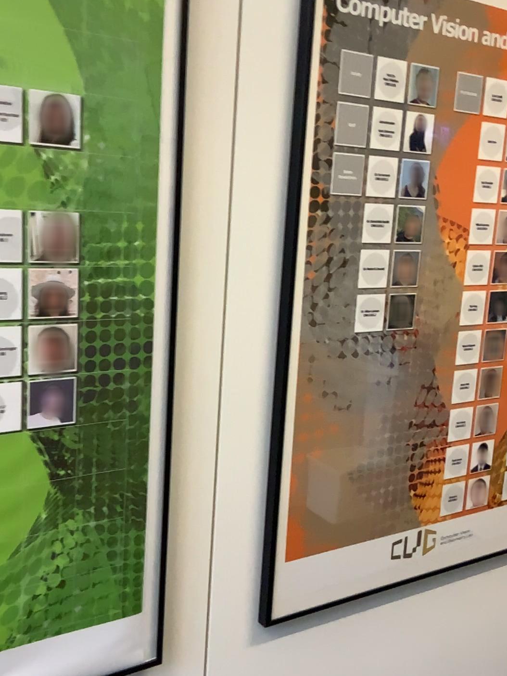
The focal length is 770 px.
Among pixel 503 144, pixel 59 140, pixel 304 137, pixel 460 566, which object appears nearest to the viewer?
pixel 59 140

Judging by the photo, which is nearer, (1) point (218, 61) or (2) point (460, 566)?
(1) point (218, 61)

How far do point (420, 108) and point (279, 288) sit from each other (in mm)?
463

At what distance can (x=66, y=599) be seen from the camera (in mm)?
1259

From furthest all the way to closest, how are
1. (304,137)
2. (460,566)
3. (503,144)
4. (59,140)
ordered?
1. (460,566)
2. (503,144)
3. (304,137)
4. (59,140)

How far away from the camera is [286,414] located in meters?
1.46

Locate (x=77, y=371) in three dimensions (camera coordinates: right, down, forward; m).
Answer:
(-0.28, 0.05, 1.20)

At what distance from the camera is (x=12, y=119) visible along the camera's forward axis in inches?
42.1

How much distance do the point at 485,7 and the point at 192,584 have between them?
4.16ft

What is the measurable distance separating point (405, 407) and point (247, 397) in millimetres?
401

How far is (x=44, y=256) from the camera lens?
1134mm

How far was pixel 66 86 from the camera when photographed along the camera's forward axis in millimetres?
1104

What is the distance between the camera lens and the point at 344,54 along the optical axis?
137 centimetres

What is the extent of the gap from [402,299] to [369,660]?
83 centimetres

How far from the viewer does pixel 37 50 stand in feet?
3.52

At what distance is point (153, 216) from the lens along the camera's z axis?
122 cm

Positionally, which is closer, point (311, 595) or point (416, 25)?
point (416, 25)

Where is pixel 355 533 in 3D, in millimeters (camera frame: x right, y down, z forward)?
(213, 410, 1610)

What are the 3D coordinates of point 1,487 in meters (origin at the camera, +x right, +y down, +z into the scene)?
(-0.38, 0.23, 1.16)

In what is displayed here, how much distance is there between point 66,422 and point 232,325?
343mm

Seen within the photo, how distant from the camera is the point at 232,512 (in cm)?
145

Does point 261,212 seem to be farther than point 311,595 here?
No

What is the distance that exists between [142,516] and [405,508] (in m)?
0.65
